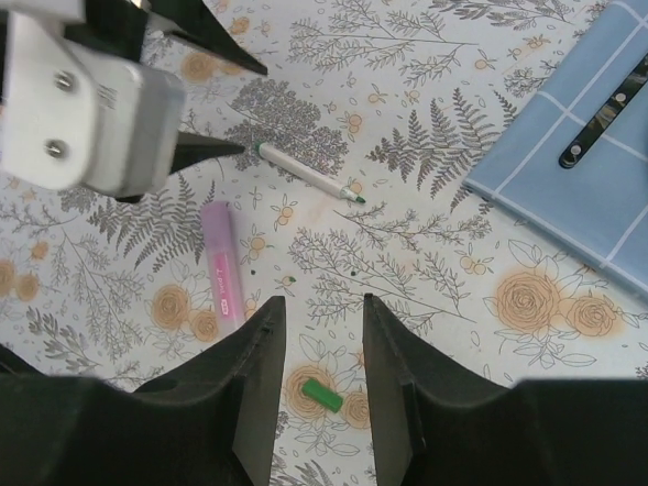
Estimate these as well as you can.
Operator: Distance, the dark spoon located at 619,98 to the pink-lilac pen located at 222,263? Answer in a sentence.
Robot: A string stretched from the dark spoon located at 619,98 to the pink-lilac pen located at 222,263 would measure 315 mm.
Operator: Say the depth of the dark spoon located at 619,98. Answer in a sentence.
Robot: The dark spoon located at 619,98 lies at roughly 294 mm from the camera.
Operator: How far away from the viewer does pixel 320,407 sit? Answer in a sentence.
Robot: Relative to the camera, pixel 320,407 sits at a depth of 324 mm.
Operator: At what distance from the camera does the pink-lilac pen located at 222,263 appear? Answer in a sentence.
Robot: The pink-lilac pen located at 222,263 is at a depth of 356 mm.
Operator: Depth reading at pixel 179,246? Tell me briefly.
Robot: In camera coordinates, pixel 179,246 has a depth of 392 mm.
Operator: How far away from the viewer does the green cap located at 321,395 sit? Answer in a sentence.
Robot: In this image, the depth of the green cap located at 321,395 is roughly 317 mm.
